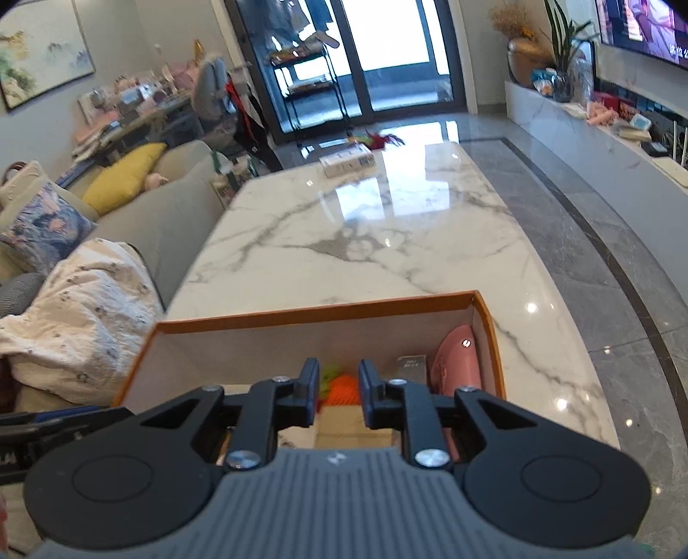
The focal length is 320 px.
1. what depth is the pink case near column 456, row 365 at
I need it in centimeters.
22.8
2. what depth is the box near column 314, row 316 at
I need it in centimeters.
25.2
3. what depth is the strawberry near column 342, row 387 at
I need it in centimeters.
27.5
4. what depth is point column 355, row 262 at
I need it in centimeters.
46.9
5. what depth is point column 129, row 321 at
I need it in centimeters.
73.7
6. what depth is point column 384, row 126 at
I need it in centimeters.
230.0
